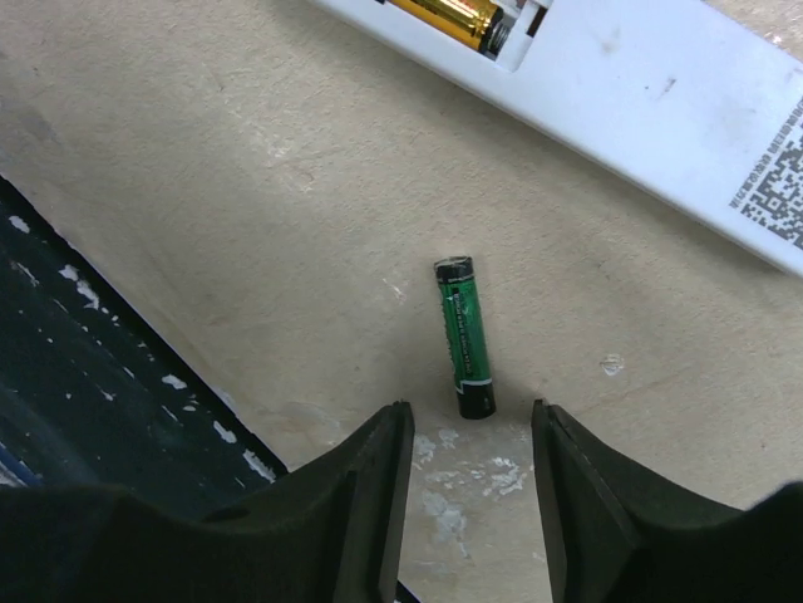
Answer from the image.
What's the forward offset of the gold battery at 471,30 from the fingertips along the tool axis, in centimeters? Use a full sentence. Looking down the gripper's axis, the fingertips are behind the gold battery at 471,30 by 3.4 centimeters.
